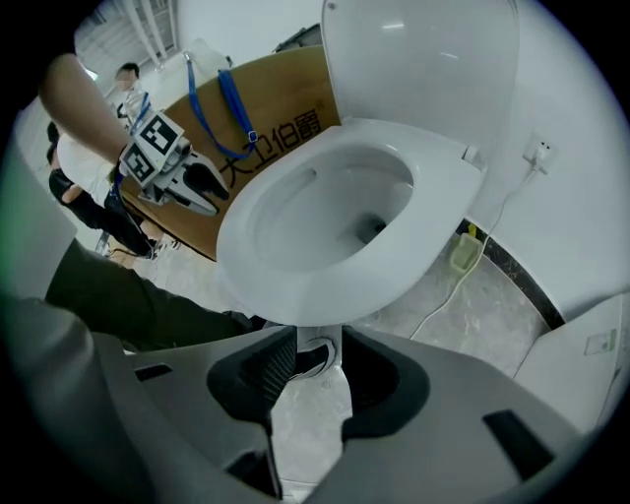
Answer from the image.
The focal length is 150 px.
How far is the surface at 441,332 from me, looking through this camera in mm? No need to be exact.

408

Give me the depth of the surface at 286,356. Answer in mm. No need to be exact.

94

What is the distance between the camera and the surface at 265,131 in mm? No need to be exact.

333

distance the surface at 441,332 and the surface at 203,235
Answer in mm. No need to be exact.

877

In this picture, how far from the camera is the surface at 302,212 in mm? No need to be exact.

377

